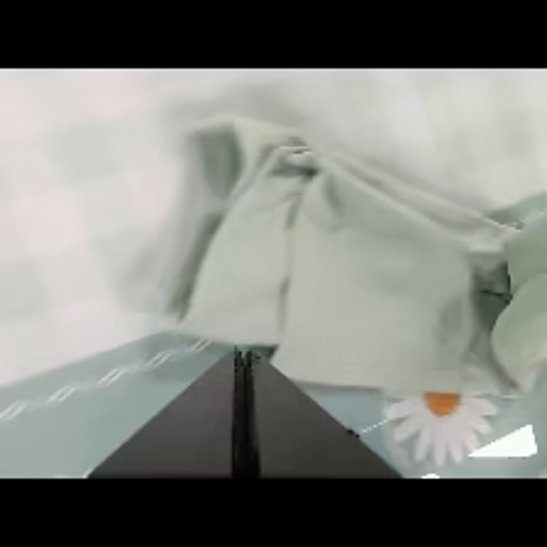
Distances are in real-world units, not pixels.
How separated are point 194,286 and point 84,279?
0.078 meters

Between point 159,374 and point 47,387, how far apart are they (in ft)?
0.247

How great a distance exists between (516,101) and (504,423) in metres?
0.299

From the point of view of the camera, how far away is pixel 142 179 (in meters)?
0.418

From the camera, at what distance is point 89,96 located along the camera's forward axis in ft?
1.336

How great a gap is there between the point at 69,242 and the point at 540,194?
433 mm

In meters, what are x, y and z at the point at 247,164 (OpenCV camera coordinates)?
(-0.005, -0.090, 0.449)

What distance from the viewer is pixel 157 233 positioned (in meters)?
0.420

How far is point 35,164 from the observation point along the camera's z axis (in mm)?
392

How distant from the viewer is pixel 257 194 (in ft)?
1.479

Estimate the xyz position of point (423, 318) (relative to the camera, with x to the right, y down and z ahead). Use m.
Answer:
(0.145, 0.031, 0.503)

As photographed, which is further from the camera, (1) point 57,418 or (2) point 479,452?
(2) point 479,452

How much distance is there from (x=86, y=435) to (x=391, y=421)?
245 mm

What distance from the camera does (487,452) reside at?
523mm

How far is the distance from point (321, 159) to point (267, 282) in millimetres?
110

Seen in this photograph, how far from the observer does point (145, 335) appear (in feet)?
1.356

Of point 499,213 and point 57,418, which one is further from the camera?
point 499,213

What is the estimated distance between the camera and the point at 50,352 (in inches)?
15.32

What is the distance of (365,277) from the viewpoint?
483mm

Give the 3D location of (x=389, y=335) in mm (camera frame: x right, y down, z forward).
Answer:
(112, 44, 489)
